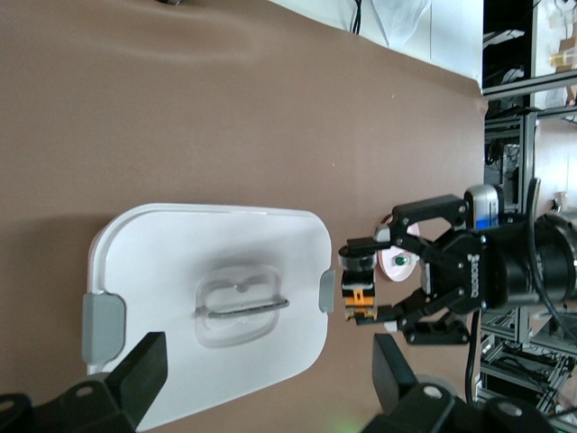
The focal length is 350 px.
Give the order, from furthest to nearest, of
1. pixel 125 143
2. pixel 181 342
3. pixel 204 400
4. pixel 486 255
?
pixel 125 143 > pixel 204 400 > pixel 181 342 > pixel 486 255

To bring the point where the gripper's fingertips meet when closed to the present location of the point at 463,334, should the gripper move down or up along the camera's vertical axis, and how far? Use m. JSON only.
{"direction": "down", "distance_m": 0.046}

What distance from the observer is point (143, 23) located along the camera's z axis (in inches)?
18.89

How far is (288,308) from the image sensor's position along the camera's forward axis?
0.482 m

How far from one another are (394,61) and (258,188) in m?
0.536

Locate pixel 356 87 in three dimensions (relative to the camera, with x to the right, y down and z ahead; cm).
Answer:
(14.8, -30.0, 78.9)

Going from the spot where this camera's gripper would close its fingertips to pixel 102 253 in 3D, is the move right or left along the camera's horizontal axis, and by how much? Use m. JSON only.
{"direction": "left", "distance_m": 0.167}

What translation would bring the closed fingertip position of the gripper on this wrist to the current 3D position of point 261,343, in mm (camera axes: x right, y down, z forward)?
(-28, 98, 290)

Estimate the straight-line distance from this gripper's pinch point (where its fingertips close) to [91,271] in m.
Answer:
0.239

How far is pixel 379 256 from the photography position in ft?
2.892

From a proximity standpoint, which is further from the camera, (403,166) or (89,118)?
(403,166)

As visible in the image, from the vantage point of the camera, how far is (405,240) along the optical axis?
12.84 inches

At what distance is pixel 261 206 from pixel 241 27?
0.994 ft

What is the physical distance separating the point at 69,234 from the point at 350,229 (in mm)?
551

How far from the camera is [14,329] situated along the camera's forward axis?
40.4 centimetres

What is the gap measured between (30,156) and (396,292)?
845 millimetres

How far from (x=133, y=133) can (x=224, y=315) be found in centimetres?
28.2

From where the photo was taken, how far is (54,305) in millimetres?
429

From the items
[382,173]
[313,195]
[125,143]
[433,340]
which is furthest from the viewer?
[382,173]

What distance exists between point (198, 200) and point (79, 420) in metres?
0.475

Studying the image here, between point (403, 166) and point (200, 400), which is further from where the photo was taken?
point (403, 166)

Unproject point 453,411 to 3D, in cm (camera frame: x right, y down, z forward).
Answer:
(4.6, 5.4, 9.8)

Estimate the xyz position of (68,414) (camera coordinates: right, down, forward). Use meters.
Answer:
(-0.061, 0.053, 0.095)

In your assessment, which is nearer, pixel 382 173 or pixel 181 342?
pixel 181 342

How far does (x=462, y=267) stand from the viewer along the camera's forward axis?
315 mm

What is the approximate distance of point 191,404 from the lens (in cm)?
39.3

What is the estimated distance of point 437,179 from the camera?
1065mm
